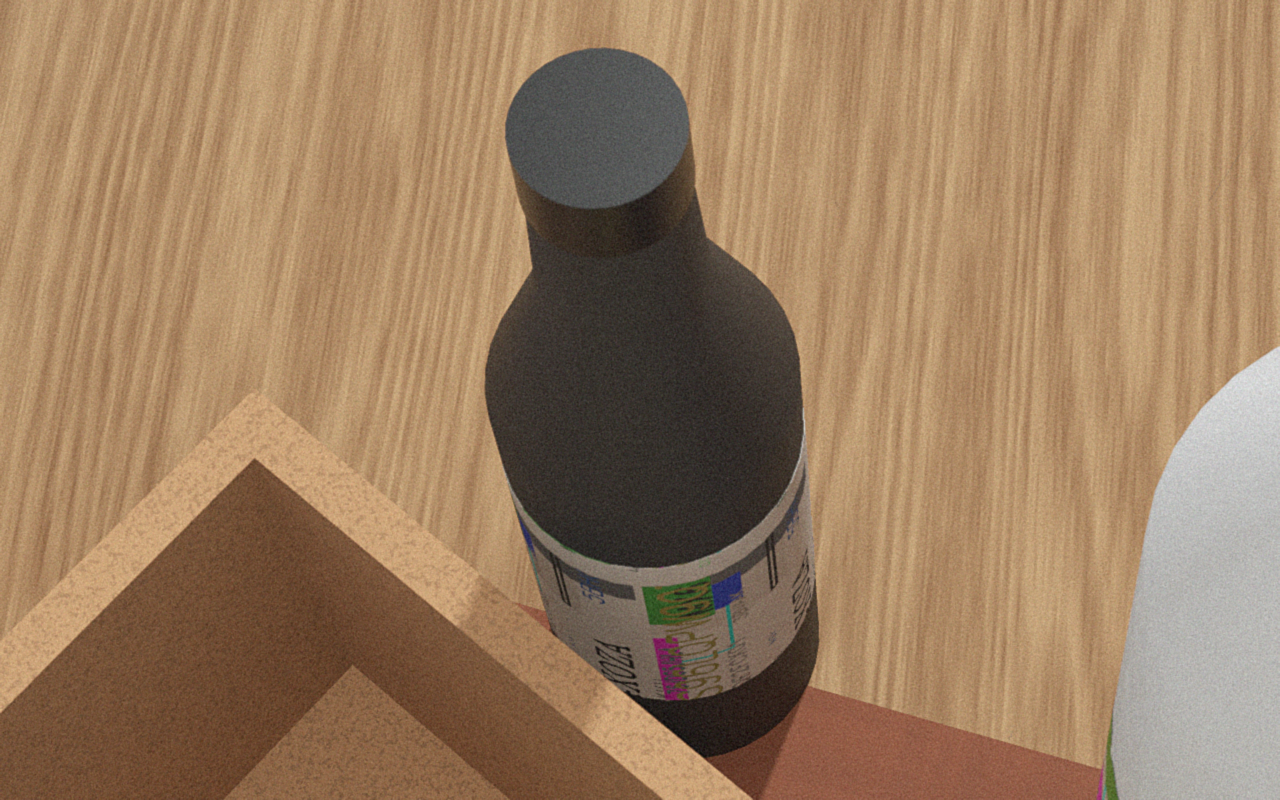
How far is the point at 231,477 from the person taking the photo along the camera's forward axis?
595mm

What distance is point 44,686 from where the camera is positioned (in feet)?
1.922

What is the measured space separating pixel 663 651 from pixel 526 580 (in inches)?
3.59

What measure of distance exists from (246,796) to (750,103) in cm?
21.3

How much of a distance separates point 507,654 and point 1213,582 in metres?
0.178

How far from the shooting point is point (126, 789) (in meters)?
0.645

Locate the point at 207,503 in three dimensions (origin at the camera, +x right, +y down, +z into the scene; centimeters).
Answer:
(-8.4, 2.0, 59.3)

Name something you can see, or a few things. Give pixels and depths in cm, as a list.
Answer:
- bottle [651, 414]: 54.5 cm

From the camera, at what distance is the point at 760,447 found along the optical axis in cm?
56.5

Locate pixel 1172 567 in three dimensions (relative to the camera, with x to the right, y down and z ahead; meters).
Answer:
(0.077, 0.024, 0.445)

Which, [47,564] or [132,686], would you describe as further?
[47,564]

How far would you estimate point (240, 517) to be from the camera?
608mm

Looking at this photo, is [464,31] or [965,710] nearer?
[965,710]

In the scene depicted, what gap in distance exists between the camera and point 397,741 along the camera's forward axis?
0.693m

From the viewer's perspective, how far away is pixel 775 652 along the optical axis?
652 millimetres

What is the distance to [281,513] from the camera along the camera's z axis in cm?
62.1

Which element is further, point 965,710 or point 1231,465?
point 965,710

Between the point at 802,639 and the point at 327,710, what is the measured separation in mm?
113
